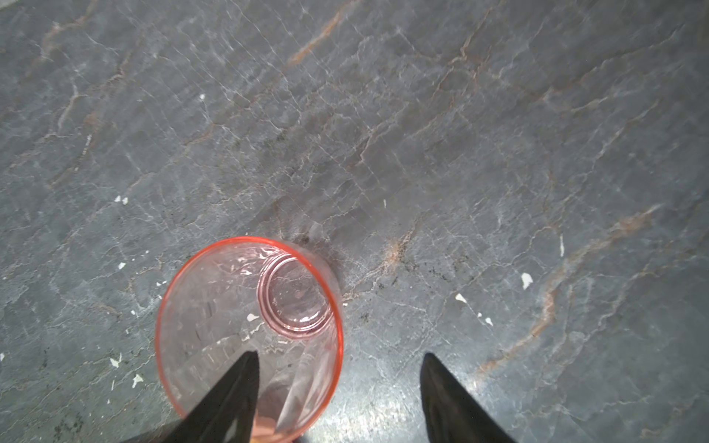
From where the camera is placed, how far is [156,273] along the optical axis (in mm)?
209

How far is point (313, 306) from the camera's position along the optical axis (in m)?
0.19

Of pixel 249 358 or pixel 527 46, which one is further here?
pixel 527 46

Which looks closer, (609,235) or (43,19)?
(609,235)

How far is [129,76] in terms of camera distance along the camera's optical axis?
0.22m

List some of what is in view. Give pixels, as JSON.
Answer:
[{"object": "pink glass", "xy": [249, 326]}]

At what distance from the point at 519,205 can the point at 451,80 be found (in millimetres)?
102

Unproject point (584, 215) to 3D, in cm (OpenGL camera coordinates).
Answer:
(17.5, 0.4, -17.7)

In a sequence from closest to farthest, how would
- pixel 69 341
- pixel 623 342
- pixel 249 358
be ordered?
pixel 249 358 → pixel 623 342 → pixel 69 341

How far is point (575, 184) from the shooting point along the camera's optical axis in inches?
7.02

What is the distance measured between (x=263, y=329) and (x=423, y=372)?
14.3 centimetres

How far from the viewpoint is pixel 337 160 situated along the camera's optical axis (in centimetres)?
19.8

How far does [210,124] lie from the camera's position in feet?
0.69

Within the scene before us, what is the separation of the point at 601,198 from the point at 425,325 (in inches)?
5.94

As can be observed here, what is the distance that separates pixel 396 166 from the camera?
0.19 metres

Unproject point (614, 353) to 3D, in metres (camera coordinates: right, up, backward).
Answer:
(0.191, -0.085, -0.171)

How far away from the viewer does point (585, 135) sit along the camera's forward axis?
17.9 centimetres

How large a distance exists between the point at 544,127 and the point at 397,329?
178 mm
